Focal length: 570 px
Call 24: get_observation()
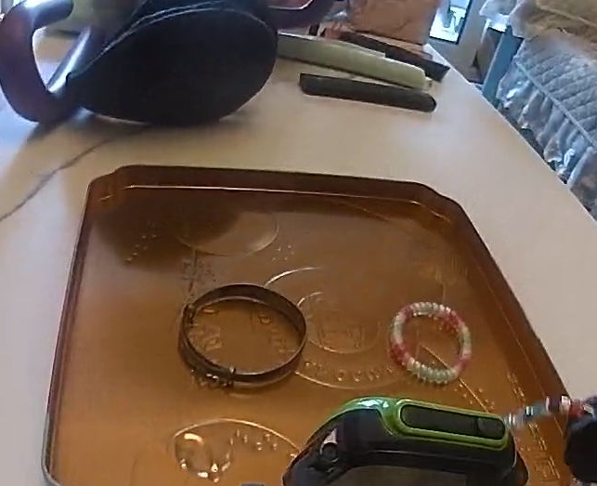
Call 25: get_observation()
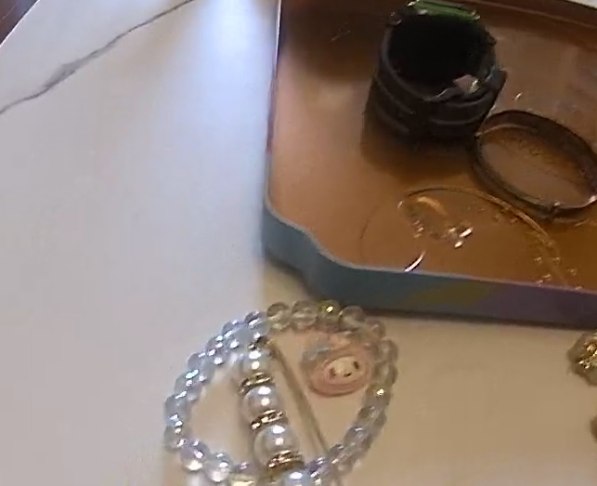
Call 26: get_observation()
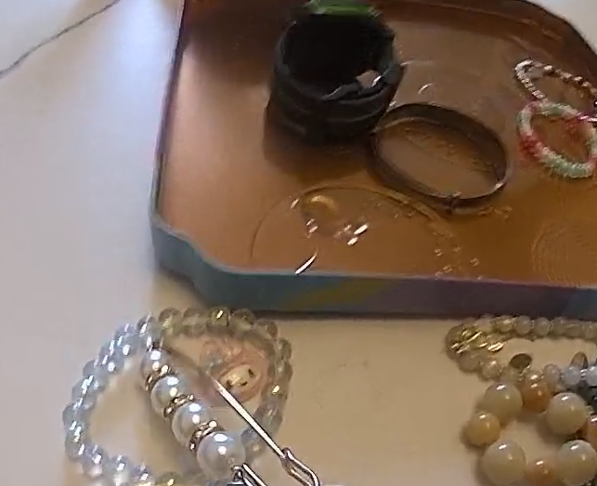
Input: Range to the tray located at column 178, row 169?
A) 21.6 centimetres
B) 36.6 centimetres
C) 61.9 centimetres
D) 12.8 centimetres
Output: A)
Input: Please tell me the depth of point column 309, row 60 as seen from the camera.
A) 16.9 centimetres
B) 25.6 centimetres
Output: B)
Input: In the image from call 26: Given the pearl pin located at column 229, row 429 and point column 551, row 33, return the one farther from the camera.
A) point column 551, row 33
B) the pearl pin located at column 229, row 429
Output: A)
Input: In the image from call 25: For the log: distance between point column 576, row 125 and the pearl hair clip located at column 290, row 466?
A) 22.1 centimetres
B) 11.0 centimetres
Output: A)
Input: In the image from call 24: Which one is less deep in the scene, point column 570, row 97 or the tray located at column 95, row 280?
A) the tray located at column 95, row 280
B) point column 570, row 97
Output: A)
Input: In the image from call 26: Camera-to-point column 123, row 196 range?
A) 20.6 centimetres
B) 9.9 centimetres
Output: A)
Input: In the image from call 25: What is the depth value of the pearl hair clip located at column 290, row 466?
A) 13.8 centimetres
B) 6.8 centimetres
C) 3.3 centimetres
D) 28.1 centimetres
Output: A)
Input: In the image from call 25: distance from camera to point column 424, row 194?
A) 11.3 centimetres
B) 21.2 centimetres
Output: B)
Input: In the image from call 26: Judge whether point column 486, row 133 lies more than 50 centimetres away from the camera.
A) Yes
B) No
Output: B)
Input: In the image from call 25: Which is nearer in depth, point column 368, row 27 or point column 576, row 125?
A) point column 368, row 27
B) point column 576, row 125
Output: B)
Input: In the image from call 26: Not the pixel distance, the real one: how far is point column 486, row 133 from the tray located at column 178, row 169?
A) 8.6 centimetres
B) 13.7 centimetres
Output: B)
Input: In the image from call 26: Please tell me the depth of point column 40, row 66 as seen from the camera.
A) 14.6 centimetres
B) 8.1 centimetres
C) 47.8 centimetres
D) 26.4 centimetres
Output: D)
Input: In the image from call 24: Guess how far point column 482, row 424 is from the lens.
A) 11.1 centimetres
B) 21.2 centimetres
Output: A)
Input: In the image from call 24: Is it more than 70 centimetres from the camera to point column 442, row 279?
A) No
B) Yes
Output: A)
